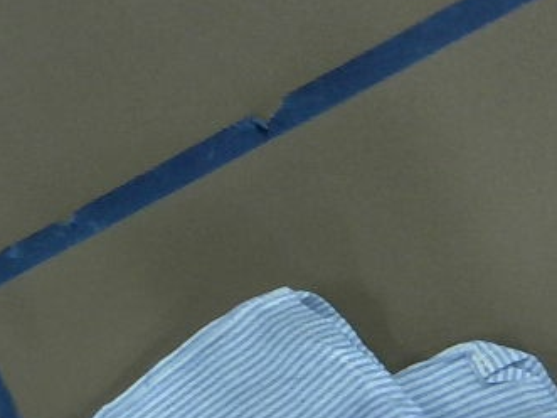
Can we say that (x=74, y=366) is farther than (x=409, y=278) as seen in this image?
Yes

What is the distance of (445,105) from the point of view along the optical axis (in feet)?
0.75

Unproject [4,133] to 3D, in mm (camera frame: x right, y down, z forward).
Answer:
(-91, -25, 254)

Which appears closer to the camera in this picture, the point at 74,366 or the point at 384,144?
the point at 384,144

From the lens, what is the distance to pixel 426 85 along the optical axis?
0.750 ft

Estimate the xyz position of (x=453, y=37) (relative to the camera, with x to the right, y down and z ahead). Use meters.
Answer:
(0.050, -0.049, 0.226)

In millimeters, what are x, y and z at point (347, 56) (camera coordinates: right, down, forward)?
(20, -45, 232)

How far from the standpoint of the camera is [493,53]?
0.737 ft

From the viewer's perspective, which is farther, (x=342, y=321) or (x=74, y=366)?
(x=74, y=366)

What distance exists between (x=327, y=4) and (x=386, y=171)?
0.172ft

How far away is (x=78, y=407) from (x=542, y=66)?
0.18 metres

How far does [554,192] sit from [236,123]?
3.74 inches

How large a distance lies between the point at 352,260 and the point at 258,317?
0.03 meters

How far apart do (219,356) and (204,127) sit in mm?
71

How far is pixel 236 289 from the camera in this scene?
0.811 feet

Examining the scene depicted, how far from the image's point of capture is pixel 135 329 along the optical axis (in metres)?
0.26

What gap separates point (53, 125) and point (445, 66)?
0.12m

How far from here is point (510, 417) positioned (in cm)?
22.0

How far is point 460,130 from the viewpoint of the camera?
22.8 cm

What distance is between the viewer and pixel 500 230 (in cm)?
22.9

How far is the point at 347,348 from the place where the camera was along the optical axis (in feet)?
0.75
